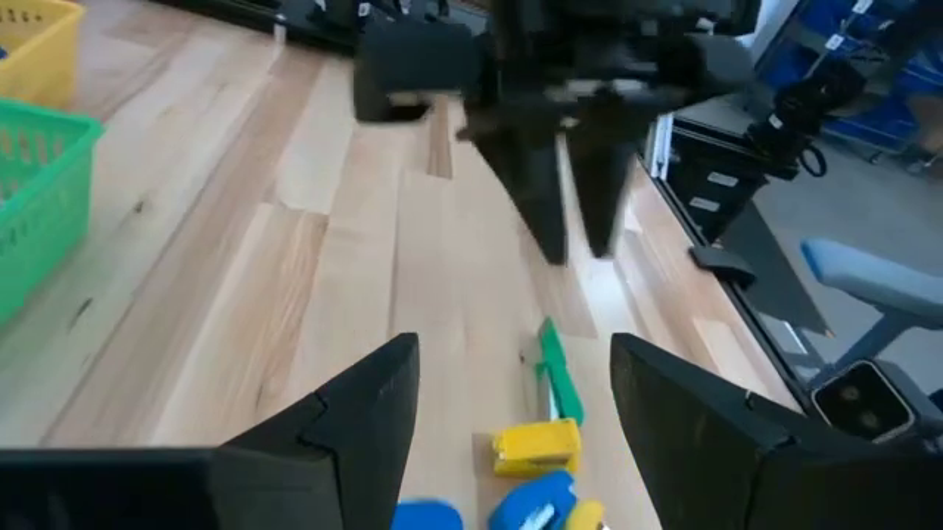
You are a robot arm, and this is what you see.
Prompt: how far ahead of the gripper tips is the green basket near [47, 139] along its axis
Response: around 13.1 cm

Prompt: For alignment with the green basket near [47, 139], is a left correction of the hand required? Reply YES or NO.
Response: YES

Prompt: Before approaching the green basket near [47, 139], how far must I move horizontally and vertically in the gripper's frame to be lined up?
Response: 21.0 cm left, 3.7 cm up

